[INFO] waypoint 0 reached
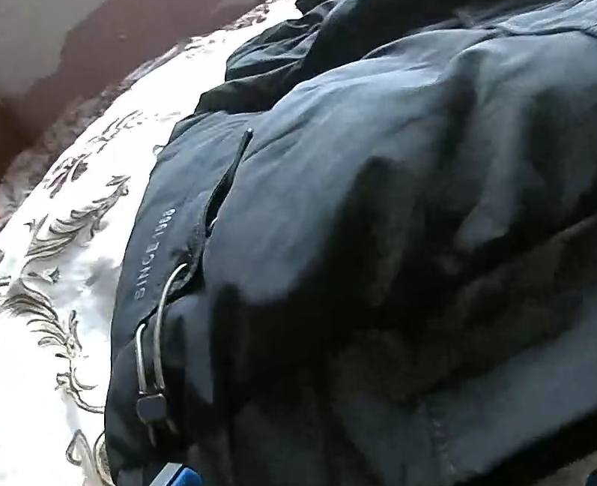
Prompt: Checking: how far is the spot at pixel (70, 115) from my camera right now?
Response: 136.6 centimetres

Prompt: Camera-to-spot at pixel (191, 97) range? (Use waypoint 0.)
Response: 48.3 centimetres

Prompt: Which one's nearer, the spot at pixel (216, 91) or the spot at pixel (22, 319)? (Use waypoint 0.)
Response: The spot at pixel (22, 319)

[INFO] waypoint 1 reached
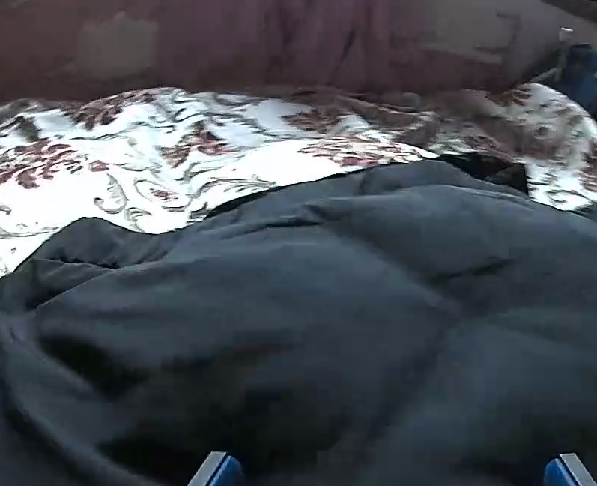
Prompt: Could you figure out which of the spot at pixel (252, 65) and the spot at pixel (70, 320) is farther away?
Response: The spot at pixel (252, 65)

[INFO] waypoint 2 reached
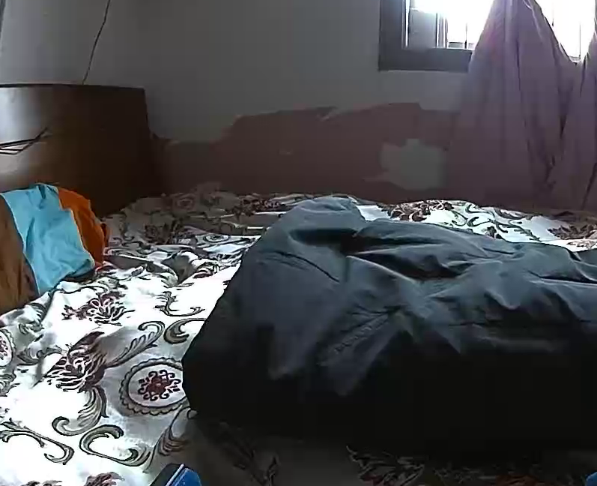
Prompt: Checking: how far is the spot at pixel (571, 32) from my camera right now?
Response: 129.0 centimetres

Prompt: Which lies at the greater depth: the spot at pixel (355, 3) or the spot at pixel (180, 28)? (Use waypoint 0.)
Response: The spot at pixel (180, 28)

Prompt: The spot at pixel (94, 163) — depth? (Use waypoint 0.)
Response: 39.6 centimetres

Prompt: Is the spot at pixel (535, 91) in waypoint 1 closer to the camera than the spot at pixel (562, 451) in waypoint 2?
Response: Nope

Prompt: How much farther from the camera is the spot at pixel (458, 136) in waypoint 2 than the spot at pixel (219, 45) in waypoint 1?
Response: 31.5 centimetres

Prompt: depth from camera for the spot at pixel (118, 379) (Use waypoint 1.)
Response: 13.8 centimetres

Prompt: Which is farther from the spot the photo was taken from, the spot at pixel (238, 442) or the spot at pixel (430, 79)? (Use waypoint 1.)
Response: The spot at pixel (430, 79)

